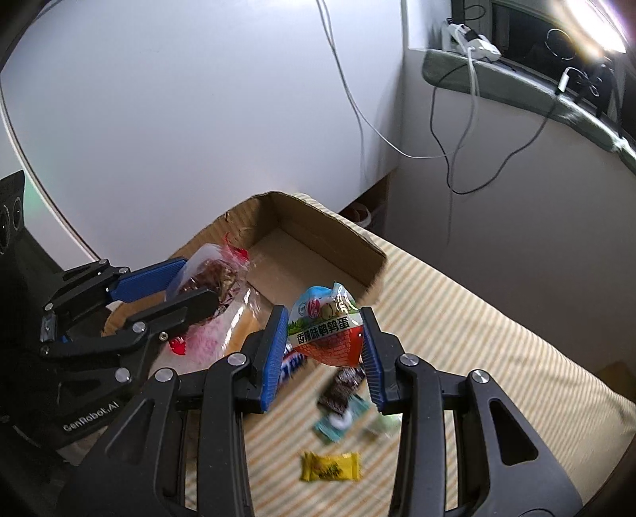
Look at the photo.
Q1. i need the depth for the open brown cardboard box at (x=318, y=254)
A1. 0.276 m or so.

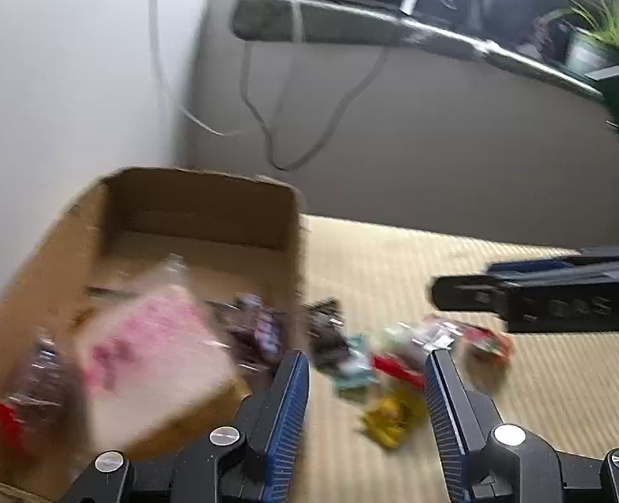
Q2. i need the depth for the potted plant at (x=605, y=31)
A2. 0.550 m or so.

